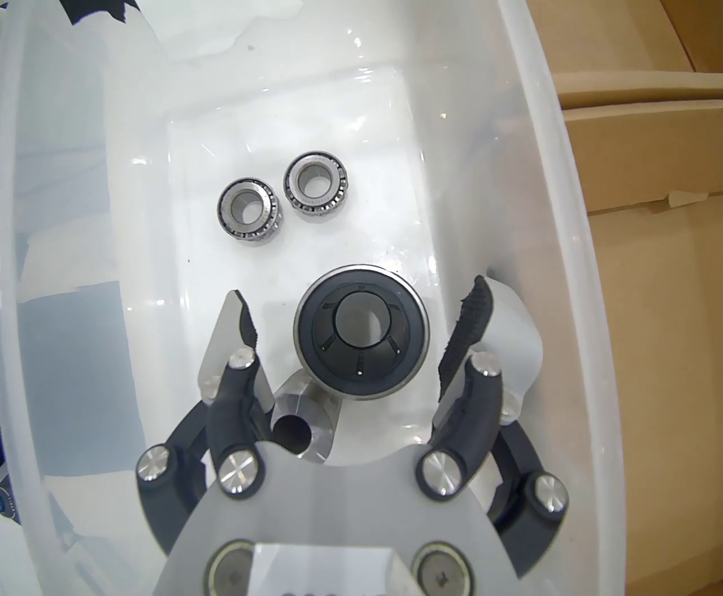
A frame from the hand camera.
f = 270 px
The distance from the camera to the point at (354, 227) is 17.1 centimeters.
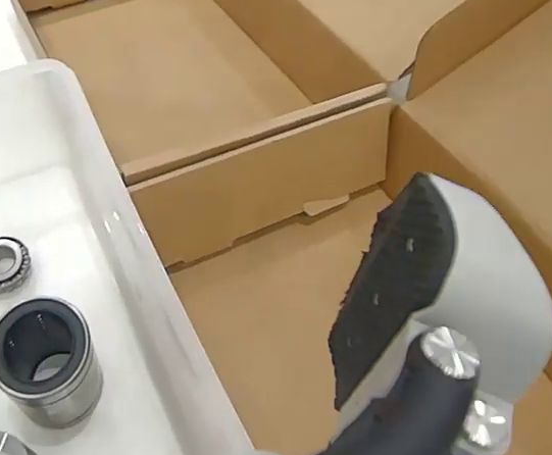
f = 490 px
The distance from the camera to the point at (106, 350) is 29.6 centimeters.
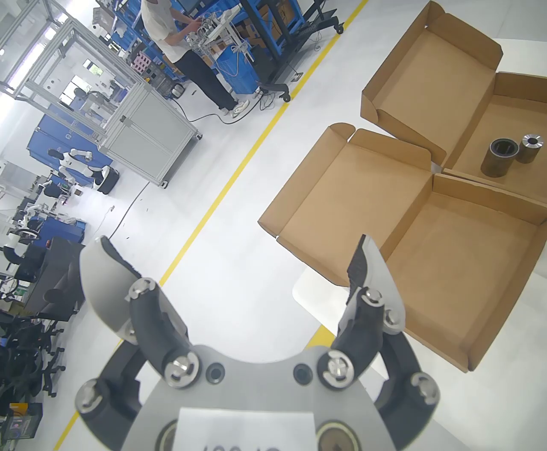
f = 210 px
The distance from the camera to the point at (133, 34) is 291.7 centimeters.
